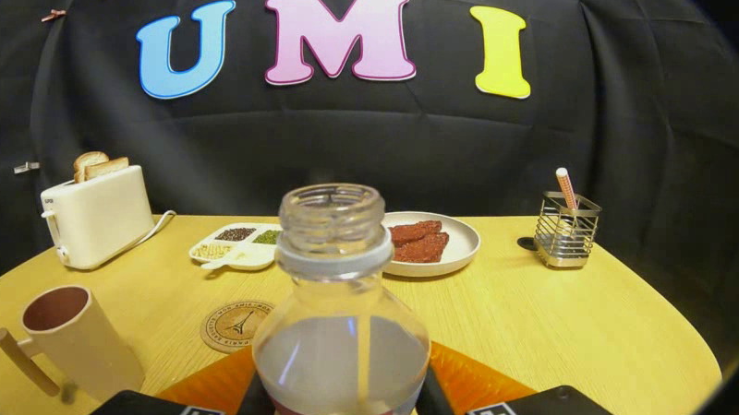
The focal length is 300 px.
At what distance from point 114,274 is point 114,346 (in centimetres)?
28.7

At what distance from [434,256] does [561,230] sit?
19.0 centimetres

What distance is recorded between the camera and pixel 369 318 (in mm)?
89

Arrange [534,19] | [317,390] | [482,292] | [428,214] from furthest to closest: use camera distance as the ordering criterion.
[534,19], [428,214], [482,292], [317,390]

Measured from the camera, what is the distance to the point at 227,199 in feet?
2.256

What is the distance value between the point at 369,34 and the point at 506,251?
598mm

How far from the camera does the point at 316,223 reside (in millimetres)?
74

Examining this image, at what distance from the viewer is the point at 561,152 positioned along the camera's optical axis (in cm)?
67.9

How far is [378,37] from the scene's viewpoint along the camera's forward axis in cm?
59.7

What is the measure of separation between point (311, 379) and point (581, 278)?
0.394 m

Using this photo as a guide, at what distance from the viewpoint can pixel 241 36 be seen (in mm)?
580

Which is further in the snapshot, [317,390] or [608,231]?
[608,231]

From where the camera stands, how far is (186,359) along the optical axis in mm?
186

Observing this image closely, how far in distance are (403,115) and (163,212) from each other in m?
0.684

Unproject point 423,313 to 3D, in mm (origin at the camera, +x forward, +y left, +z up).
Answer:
(289, -57, -123)

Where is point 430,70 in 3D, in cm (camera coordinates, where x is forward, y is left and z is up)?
(62.3, -14.5, 36.2)

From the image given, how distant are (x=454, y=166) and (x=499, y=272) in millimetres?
379

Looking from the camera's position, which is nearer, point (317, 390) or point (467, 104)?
point (317, 390)

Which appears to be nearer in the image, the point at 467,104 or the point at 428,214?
the point at 428,214

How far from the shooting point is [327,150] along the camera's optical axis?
2.183 feet

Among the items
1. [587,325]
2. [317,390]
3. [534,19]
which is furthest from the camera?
[534,19]

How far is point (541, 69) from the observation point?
622 millimetres

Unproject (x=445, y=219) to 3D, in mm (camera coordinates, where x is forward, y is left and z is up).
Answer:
(487, -126, -23)
